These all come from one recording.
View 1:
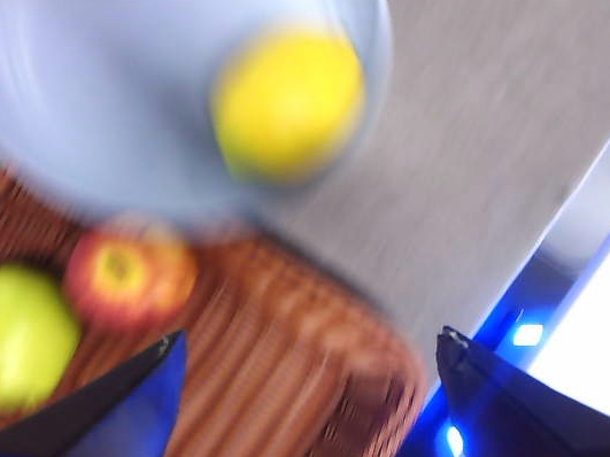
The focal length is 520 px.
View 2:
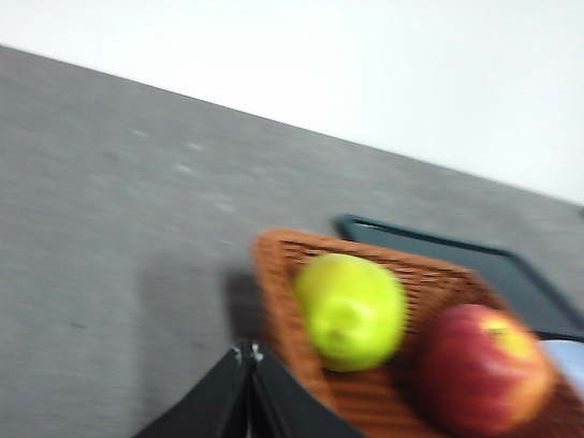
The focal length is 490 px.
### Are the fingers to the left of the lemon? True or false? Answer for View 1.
False

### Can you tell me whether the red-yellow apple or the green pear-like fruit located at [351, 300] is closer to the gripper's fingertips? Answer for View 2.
The green pear-like fruit

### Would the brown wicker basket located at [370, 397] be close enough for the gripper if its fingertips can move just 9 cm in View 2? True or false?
False

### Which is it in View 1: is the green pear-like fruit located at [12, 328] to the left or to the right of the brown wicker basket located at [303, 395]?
Left

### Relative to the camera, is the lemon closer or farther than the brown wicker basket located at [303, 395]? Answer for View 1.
Closer

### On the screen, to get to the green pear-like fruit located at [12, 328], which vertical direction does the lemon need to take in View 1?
Down

